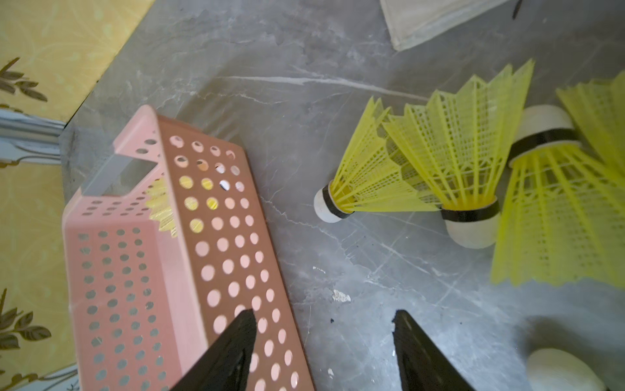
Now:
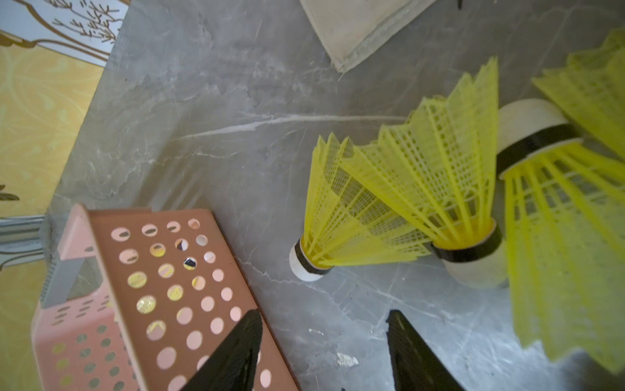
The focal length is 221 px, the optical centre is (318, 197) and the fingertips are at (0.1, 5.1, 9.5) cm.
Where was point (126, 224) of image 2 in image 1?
[181, 135]
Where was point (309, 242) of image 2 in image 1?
[339, 185]
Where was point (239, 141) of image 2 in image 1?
[284, 92]
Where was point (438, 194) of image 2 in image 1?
[461, 158]
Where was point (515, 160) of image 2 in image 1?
[525, 150]
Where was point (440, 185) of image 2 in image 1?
[465, 151]
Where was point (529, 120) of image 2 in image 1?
[545, 120]
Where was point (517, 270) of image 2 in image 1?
[504, 237]
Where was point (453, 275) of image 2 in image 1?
[451, 234]
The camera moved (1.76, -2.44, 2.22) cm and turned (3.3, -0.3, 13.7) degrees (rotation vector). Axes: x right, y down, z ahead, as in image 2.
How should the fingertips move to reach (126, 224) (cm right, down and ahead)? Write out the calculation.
Match in image 1: (181, 135)
Lens distortion: small
With the camera's turn undone = (181, 135) rotated by (-3.3, 0.3, -13.7) degrees = (175, 182)
Shift in x = 175 − 126 = 49 px
Pixels from centre = 175 − 318 = -143 px
Depth = (focal length × move right − pixels from centre × move ahead) / shift = (221 × 1.76 − (-143) × 2.22) / 49 = (388.96 − (-317.46)) / 49 = 706.42 / 49 = 14.4 cm
Right of the camera ≈ -12.7 cm
Down from the camera ≈ 1.7 cm
Offset = (right, down, depth) − fingertips = (-12.7, 1.7, 14.4) − (0.1, 5.1, 9.5) = (-12.8, -3.4, 4.9) cm
Between the fingers? no
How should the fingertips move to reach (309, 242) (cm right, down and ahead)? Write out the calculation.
Match in image 1: (339, 185)
Lens distortion: small
With the camera's turn undone = (339, 185) rotated by (-3.3, 0.3, -13.7) degrees = (338, 193)
Shift in y = 193 − 242 = -49 px
Pixels from centre = 193 − 197 = -4 px
Depth = (focal length × move down − pixels from centre × move ahead) / shift = (221 × (-2.44) − (-4) × 2.22) / (-49) = (-539.24 − (-8.88)) / (-49) = -530.36 / (-49) = 10.8 cm
Right of the camera = (x − centre x) × depth / focal length = (309 − 318) × 10.8 / 221 = -0.4 cm
Down from the camera = (y − centre y) × depth / focal length = (242 − 197) × 10.8 / 221 = 2.2 cm
Offset = (right, down, depth) − fingertips = (-0.4, 2.2, 10.8) − (0.1, 5.1, 9.5) = (-0.5, -2.9, 1.3) cm
Between the fingers? no
